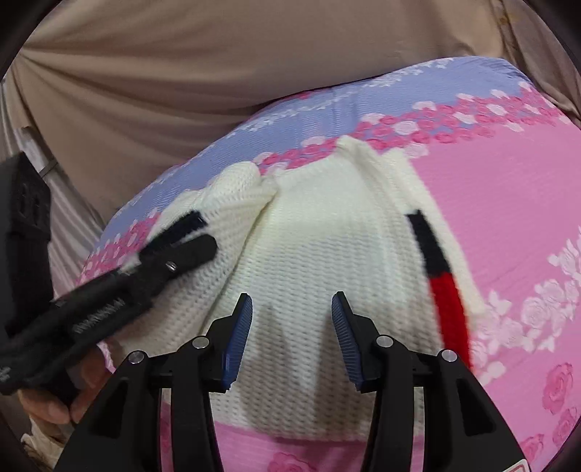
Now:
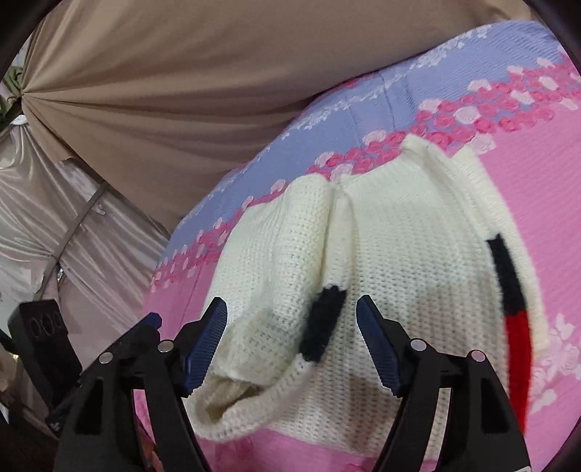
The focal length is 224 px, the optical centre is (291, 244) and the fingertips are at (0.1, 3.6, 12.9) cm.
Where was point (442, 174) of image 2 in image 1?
[370, 166]
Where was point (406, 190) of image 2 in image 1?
[335, 181]
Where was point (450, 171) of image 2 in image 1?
[378, 164]
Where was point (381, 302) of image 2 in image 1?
[300, 276]
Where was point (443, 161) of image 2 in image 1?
[373, 156]
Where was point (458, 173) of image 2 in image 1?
[385, 166]
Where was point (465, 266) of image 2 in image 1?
[385, 238]
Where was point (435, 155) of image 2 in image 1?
[366, 152]
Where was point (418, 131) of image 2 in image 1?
[355, 137]
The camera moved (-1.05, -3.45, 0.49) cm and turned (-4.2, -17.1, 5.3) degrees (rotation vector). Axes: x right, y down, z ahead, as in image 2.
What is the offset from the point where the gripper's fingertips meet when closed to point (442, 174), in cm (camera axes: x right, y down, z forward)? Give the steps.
Same point in image 1: (370, 166)
Lens distortion: too large to triangulate
Depth by eye ≈ 14.7 cm
Right of the camera ≈ 12.3 cm
Down from the camera ≈ -5.8 cm
Offset = (right, down, depth) - fingertips = (12.3, -5.8, 14.7) - (0.1, 3.6, 12.9) = (12.2, -9.4, 1.8) cm
Would the fingertips close on that exact spot? no
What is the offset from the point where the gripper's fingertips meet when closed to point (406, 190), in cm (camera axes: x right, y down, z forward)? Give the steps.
Same point in image 1: (335, 181)
Lens distortion: large, but it mostly cancels out here
With the camera's turn undone = (335, 181) rotated by (4.2, 17.1, -5.3) degrees = (405, 147)
Shift in y = 147 - 190 = -43 px
Pixels from centre = 147 - 244 = -97 px
Depth = (focal length · move down - pixels from centre · move ahead) / shift = (224 · (-3.45) - (-97) · 0.49) / (-43) = (-772.8 - (-47.53)) / (-43) = -725.27 / (-43) = 16.9 cm
Right of the camera ≈ 9.8 cm
Down from the camera ≈ -4.5 cm
Offset = (right, down, depth) - fingertips = (9.8, -4.5, 16.9) - (0.1, 3.6, 12.9) = (9.7, -8.1, 4.0) cm
Would the fingertips close on that exact spot? no
